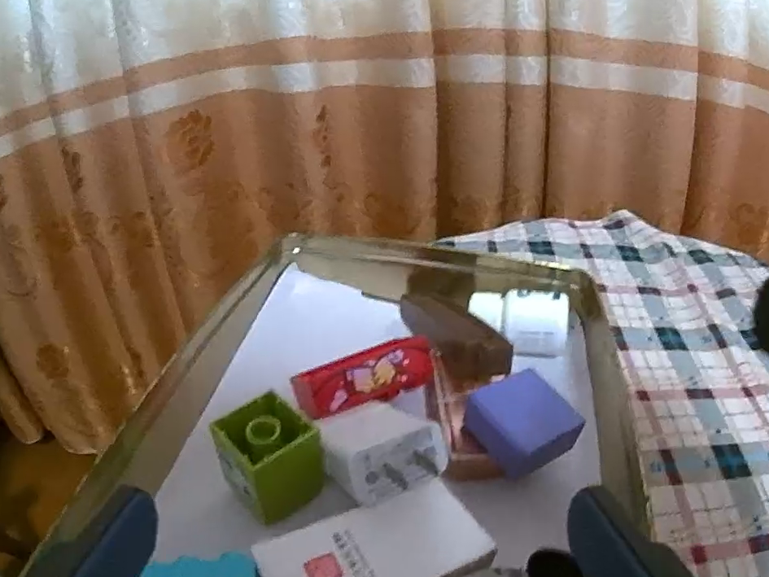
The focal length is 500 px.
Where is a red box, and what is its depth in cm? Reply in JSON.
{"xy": [367, 377], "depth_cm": 22.8}
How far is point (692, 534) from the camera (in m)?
0.182
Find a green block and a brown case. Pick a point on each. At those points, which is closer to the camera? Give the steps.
Green block: pixel (271, 454), depth ≈ 18.2 cm
Brown case: pixel (456, 330), depth ≈ 25.2 cm
Comparison: 18.2 < 25.2
Answer: green block
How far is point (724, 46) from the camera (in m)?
0.398
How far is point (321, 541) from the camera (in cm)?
16.2
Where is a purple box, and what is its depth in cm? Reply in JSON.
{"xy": [526, 421], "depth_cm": 19.2}
